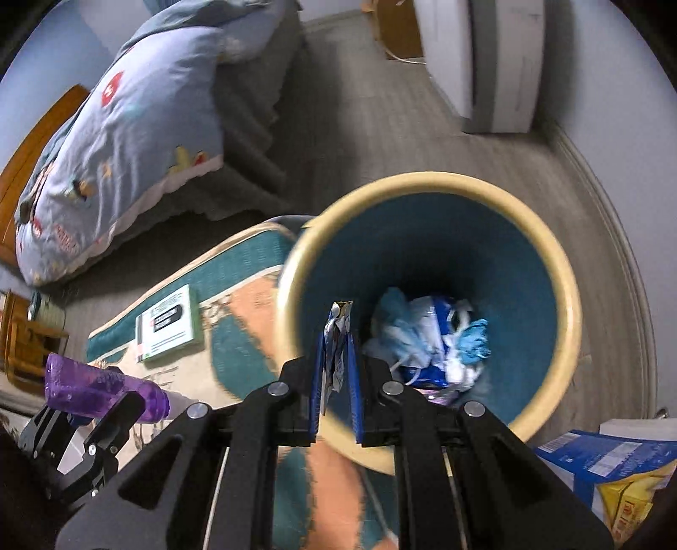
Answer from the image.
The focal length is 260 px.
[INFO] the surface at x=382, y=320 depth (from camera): 38 cm.
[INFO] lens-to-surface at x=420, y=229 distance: 27 cm.
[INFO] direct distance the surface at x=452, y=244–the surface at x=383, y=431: 26 cm.
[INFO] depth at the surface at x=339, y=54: 102 cm.
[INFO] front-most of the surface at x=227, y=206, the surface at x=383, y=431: The surface at x=383, y=431.
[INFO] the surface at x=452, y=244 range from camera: 28 cm.
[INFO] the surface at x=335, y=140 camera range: 68 cm.
